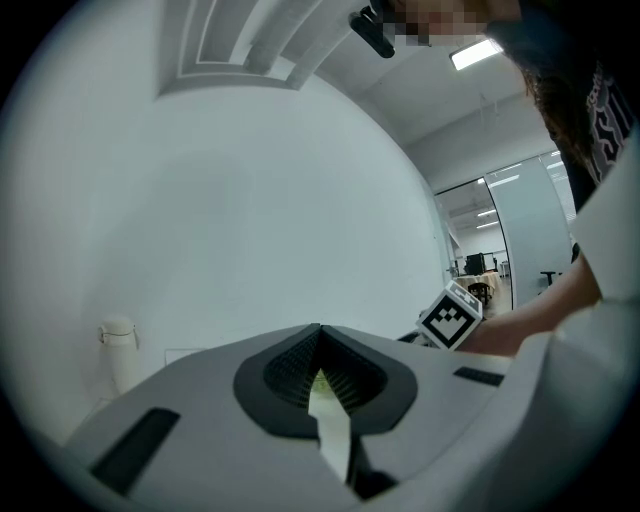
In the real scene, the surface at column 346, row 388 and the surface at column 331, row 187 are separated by 58cm, point to point.
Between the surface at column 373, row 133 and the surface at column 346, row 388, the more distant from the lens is the surface at column 373, row 133.
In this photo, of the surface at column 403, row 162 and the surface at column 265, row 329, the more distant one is the surface at column 403, row 162.
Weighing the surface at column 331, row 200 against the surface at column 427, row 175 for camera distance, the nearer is the surface at column 331, row 200.
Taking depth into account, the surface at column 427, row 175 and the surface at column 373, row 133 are 192cm apart.
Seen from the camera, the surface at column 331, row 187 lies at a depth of 55cm.
